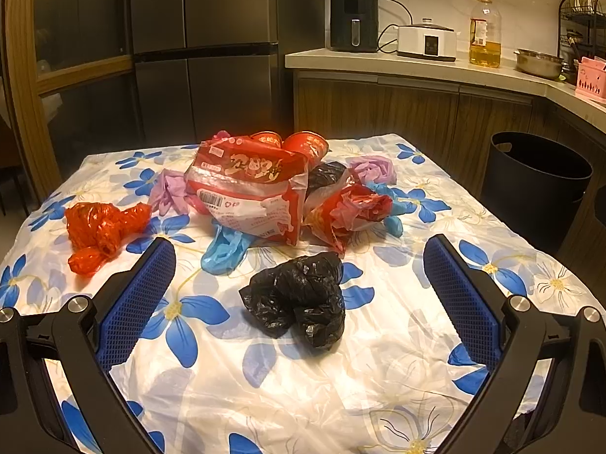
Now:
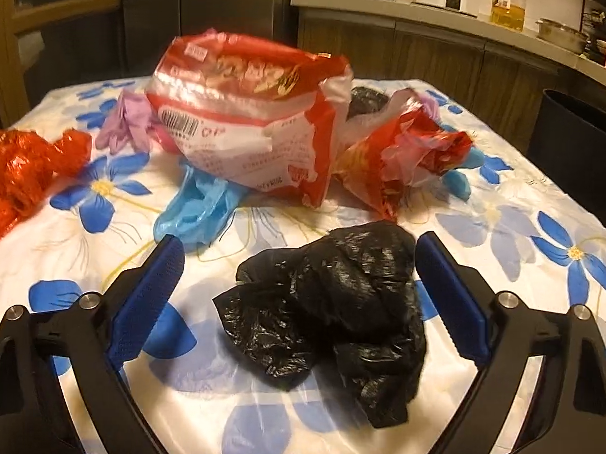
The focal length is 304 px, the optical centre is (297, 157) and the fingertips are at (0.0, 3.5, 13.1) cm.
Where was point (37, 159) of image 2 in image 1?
[117, 222]
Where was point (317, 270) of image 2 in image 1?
[285, 274]
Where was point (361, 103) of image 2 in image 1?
[324, 178]
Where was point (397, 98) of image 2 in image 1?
[345, 175]
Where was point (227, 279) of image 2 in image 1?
[244, 285]
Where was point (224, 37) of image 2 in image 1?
[233, 140]
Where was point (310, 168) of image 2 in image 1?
[288, 224]
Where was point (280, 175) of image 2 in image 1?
[273, 228]
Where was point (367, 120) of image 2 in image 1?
[325, 191]
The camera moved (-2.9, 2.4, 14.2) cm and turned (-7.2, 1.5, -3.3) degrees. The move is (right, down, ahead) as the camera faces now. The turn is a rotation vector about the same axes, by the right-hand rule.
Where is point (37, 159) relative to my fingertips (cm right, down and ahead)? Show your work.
Match in image 1: (117, 222)
Lens distortion: too large to triangulate
Depth ~ 16.2 cm
Right of the camera ~ -19.2 cm
Down from the camera ~ 0.2 cm
Offset = (right, down, depth) - fingertips = (-19.2, 0.2, 16.2) - (0.0, 3.5, 13.1) = (-19.2, -3.3, 3.1) cm
Would closing now pinch that exact spot? no
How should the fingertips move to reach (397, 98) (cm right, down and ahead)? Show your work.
Match in image 1: (345, 175)
Lens distortion: too large to triangulate
Depth ~ 20.4 cm
Right of the camera ~ 7.1 cm
Down from the camera ~ -4.2 cm
Offset = (right, down, depth) - fingertips = (7.1, -4.2, 20.4) - (0.0, 3.5, 13.1) = (7.1, -7.7, 7.3) cm
Would closing now pinch that exact spot? no
